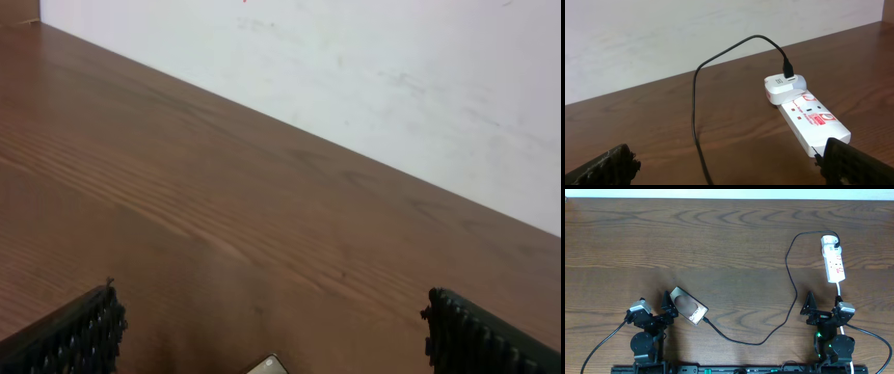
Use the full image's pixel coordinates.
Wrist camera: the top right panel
1. The white wall at (683,24) closer than 30cm to the lens? (Y/N)
N
2. The surface at (770,52) closer than 100cm to the lens? (Y/N)
Y
3. The surface at (779,145) closer than 60cm to the lens? (Y/N)
Y
4. The surface at (763,183) closer than 10cm to the lens? (Y/N)
N
5. The surface at (796,87) closer than 20cm to the lens? (Y/N)
N
6. The surface at (752,117) closer than 79cm to the lens? (Y/N)
Y
7. So which is further, the surface at (808,160) or the surface at (855,10)?
The surface at (855,10)
8. Based on this photo, what's the distance between the white wall at (683,24) and the surface at (752,117)? Roughly is fine.
35cm
